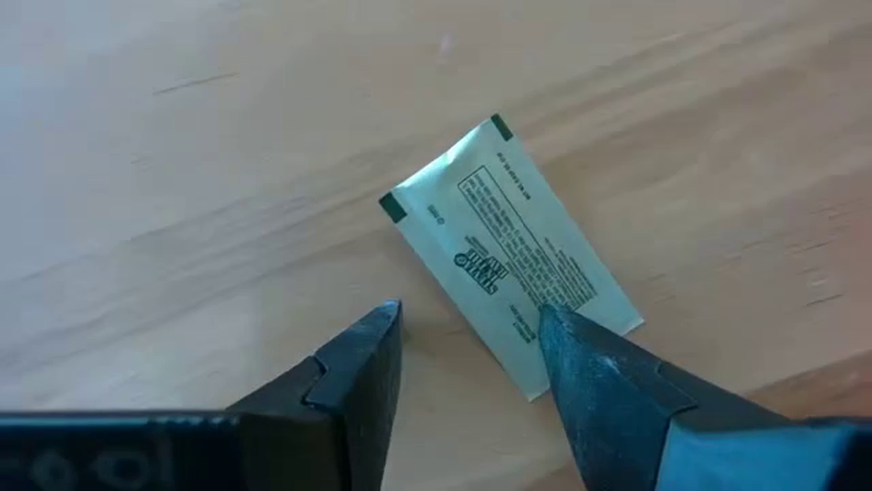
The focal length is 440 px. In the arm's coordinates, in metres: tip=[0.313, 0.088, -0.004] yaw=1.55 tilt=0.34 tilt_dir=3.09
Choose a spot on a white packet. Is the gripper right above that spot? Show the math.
White packet: pixel (477, 212)
Going straight down, the gripper lands at: (479, 327)
Gap right in the picture ~ -0.002 m
Gap up in the picture ~ 0.028 m
Picture right, in the arm's axes = (cos(yaw), sin(yaw)) = (cos(1.55), sin(1.55)) = (0.021, 1.000)
Picture up, in the arm's axes = (-sin(yaw), cos(yaw)) = (-1.000, 0.021)
Move = gap right * picture right + gap up * picture up = -0.002 * (0.021, 1.000) + 0.028 * (-1.000, 0.021) = (-0.028, -0.001) m
Goal = tip + move = (0.313, 0.088) + (-0.028, -0.001) = (0.285, 0.087) m
Length of the move = sqrt((-0.028)**2 + (-0.001)**2) = 0.028 m
Lined up (within 0.02 m)? 0.028 >= 0.02, so no
